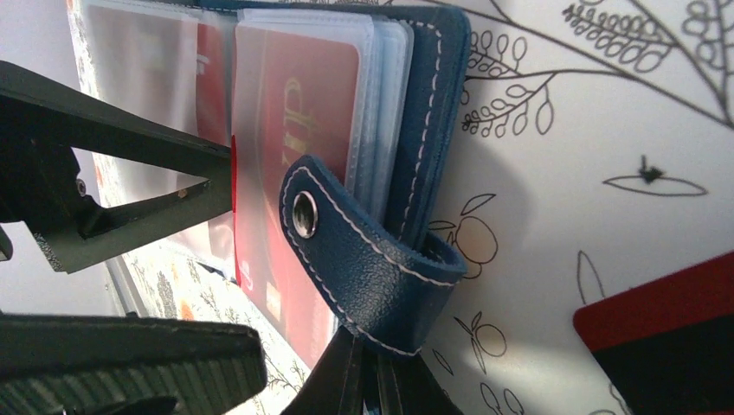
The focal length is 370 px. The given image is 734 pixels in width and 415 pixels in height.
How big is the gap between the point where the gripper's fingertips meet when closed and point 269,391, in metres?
0.10

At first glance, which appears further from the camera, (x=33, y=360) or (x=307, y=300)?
(x=307, y=300)

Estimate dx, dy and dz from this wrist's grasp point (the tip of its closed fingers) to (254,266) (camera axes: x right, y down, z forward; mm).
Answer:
(-38, -16, 23)

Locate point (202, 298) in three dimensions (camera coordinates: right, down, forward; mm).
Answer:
(-100, 53, 224)

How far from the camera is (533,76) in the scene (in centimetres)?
5.7

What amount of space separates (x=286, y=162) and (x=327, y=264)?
0.108 feet

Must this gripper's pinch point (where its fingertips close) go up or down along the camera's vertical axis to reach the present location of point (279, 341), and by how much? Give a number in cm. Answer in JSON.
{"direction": "down", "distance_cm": 2.0}

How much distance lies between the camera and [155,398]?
64 mm

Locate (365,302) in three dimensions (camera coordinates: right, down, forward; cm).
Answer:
(-0.1, 1.6, 6.6)

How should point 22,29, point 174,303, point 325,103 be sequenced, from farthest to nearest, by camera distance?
point 22,29 → point 174,303 → point 325,103

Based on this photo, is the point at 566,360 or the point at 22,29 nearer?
the point at 566,360

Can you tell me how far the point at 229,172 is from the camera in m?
0.12

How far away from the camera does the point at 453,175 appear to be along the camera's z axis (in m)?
0.07

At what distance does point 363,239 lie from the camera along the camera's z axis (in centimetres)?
6.3

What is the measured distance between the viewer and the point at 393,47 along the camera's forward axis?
0.204 ft

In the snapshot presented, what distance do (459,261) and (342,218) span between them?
2.3cm

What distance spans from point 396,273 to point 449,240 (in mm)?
20

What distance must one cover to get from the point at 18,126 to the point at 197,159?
44 mm

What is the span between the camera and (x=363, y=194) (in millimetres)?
72

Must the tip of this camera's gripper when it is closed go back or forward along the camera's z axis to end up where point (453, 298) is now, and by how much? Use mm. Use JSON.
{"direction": "back", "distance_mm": 17}

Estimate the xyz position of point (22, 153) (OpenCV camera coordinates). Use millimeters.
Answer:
(-96, -16, 102)

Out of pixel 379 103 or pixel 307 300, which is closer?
pixel 379 103

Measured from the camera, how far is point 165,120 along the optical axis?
14.6cm

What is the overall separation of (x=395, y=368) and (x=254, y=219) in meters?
0.07

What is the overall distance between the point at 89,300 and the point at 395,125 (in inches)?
30.24

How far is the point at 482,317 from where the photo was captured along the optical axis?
0.07 meters

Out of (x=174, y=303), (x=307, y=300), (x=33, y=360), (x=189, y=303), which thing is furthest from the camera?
(x=174, y=303)
